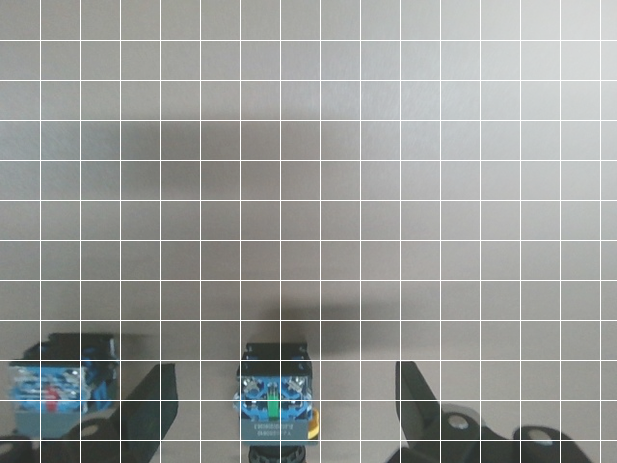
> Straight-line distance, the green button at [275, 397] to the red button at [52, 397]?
Around 104 millimetres.
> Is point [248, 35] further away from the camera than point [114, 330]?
No.
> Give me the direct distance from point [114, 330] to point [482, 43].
Around 226 millimetres.
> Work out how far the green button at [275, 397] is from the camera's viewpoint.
Around 173 millimetres.
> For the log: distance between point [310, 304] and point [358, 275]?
Around 29 millimetres.
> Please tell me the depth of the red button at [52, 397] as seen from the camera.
Around 173 millimetres.
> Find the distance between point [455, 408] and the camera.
Around 202 millimetres.
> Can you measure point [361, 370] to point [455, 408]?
Around 56 millimetres.
